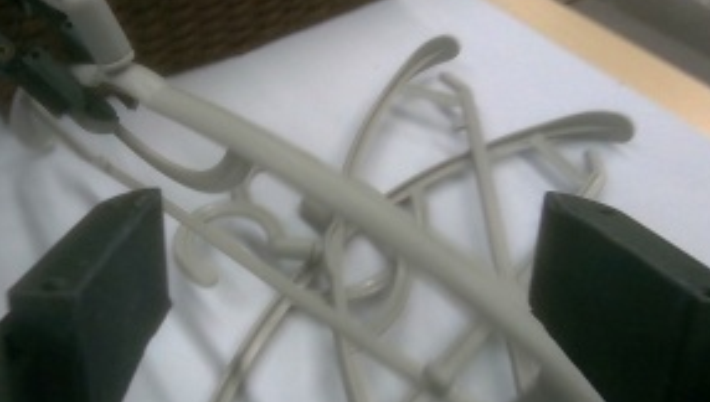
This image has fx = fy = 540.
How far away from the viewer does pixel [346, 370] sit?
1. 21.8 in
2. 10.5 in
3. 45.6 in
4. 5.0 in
2
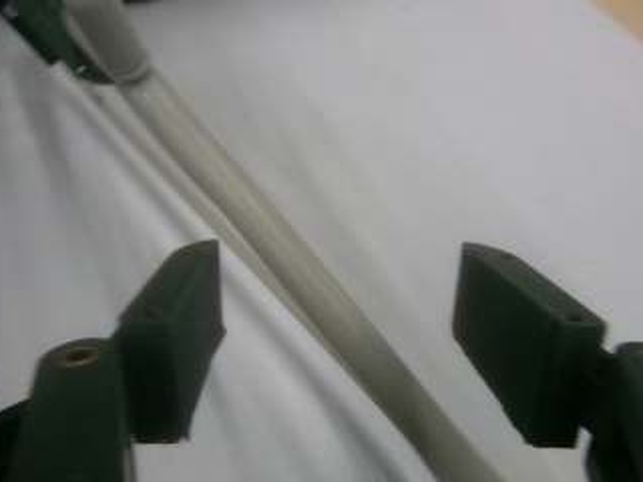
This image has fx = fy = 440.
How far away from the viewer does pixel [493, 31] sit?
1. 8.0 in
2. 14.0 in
2
